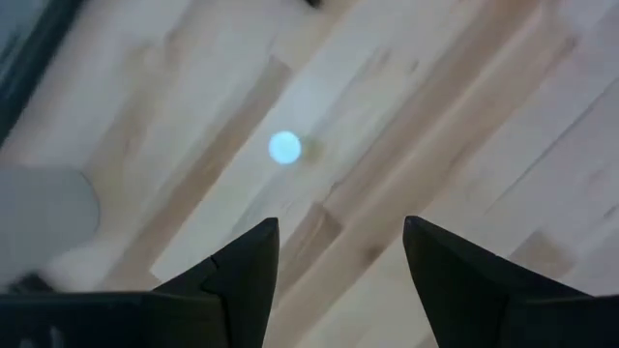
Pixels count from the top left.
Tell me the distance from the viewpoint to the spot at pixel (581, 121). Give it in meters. 0.269
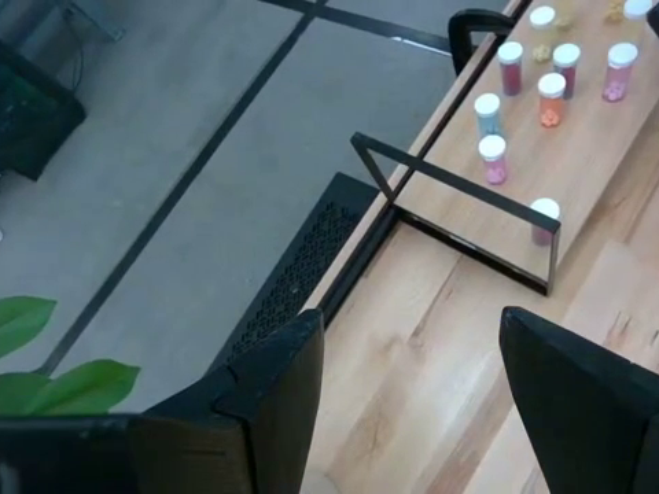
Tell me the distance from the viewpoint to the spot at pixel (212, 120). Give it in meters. 2.090
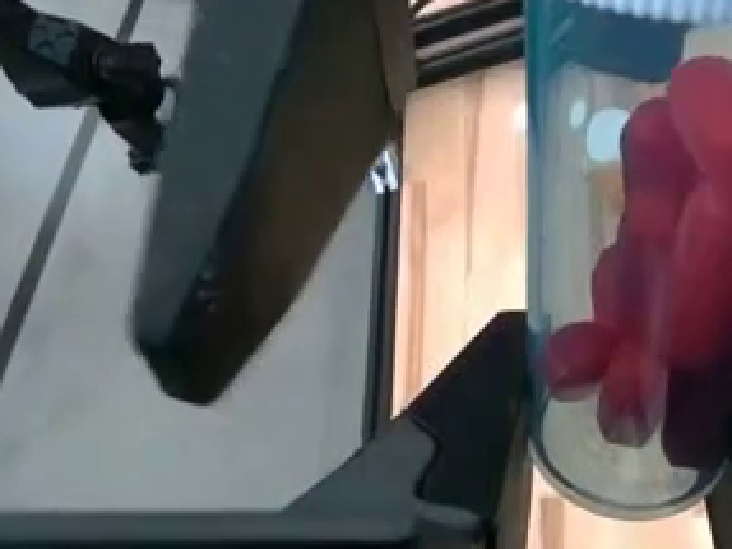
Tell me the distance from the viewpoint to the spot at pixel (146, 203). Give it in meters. 2.258
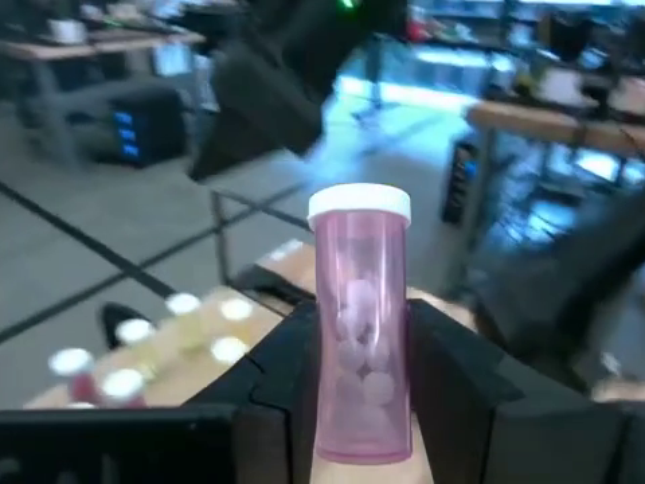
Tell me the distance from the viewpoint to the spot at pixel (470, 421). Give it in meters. 0.066
